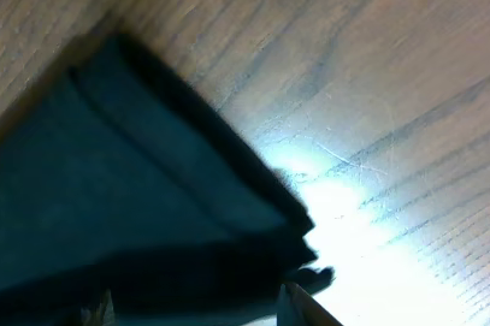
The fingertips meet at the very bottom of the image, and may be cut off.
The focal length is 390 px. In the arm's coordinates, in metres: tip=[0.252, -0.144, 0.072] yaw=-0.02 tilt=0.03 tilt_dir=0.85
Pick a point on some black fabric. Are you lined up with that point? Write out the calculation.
Black fabric: pixel (122, 201)
Going straight down, the gripper lands at: (189, 176)
Offset right in the image ≈ -0.031 m
Offset up in the image ≈ -0.014 m
Image right, in the arm's axes = (cos(yaw), sin(yaw)) = (cos(-0.02), sin(-0.02)) = (1.000, -0.020)
Image up, in the arm's axes = (-sin(yaw), cos(yaw)) = (0.020, 1.000)
Move = offset right × image right + offset up × image up = -0.031 × (1.000, -0.020) + (-0.014) × (0.020, 1.000) = (-0.031, -0.013) m
New position = tip + move = (0.252, -0.144) + (-0.031, -0.013) = (0.221, -0.157) m
Length of the move = √((-0.031)² + (-0.013)²) = 0.034 m
Lined up (within 0.02 m)? 0.034 ≥ 0.02, so no
